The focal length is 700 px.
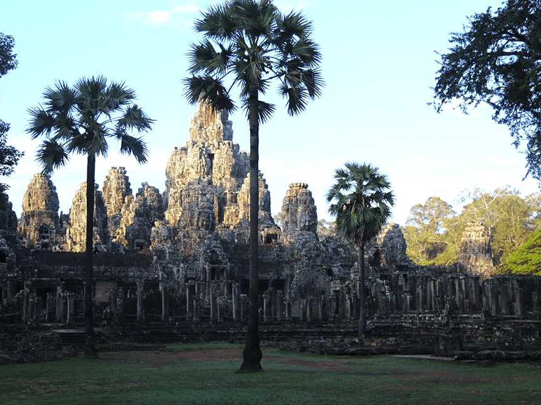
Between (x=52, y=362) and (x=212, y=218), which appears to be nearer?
(x=52, y=362)

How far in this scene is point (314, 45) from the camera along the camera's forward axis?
20.8 meters

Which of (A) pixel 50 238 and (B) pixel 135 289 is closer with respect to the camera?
(B) pixel 135 289

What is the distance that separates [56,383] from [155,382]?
2.31 metres

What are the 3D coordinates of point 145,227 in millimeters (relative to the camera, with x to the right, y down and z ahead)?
(-12076, 2385, 67723)

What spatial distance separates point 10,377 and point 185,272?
3028 cm

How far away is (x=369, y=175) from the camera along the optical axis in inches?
1381

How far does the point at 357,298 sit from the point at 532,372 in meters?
29.6

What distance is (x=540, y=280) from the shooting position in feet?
165

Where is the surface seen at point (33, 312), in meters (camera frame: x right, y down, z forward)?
(-12.00, 5.57, 35.38)

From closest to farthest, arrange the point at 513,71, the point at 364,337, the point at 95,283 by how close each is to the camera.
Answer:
1. the point at 513,71
2. the point at 364,337
3. the point at 95,283

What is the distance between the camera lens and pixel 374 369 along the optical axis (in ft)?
64.4

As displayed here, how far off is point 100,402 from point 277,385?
4239 mm

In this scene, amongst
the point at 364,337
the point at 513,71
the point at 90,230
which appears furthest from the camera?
the point at 364,337

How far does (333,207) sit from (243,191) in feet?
140

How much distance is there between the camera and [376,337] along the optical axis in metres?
35.1

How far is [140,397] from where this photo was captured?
13.7 m

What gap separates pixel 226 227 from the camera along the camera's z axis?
7222 centimetres

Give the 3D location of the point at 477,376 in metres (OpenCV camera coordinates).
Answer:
(5.11, 4.30, 17.38)

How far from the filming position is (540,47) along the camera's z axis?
17458 mm

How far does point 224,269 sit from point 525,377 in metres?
33.9

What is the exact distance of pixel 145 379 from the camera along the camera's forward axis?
1707 cm

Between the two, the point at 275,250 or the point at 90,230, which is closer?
the point at 90,230
